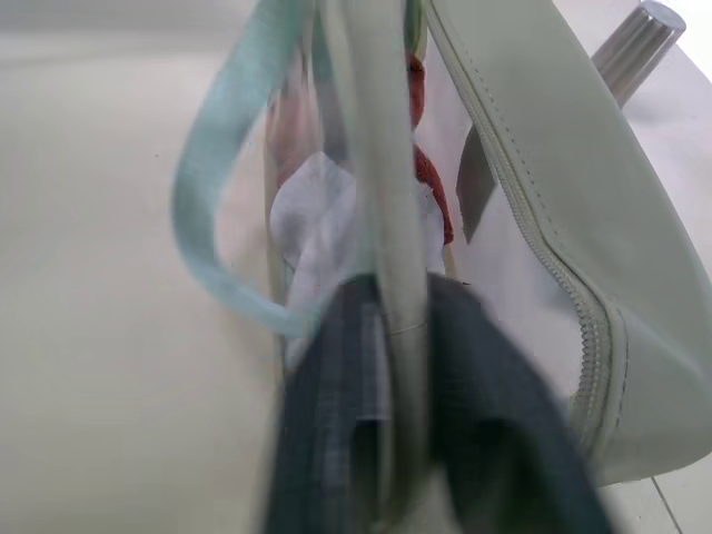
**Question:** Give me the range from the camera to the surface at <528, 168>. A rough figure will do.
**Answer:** About 11 centimeters.

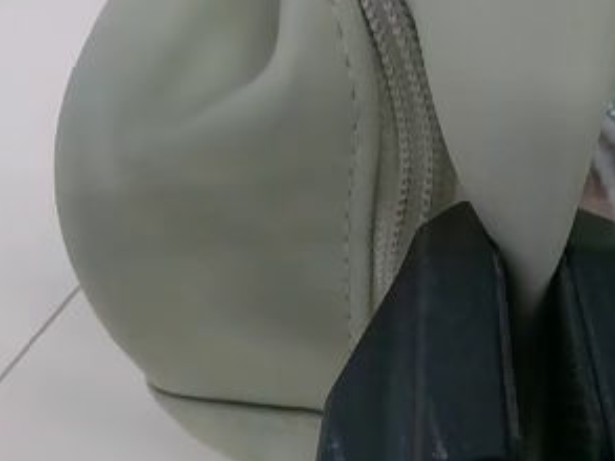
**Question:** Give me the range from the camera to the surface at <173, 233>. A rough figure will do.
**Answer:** About 11 centimeters.

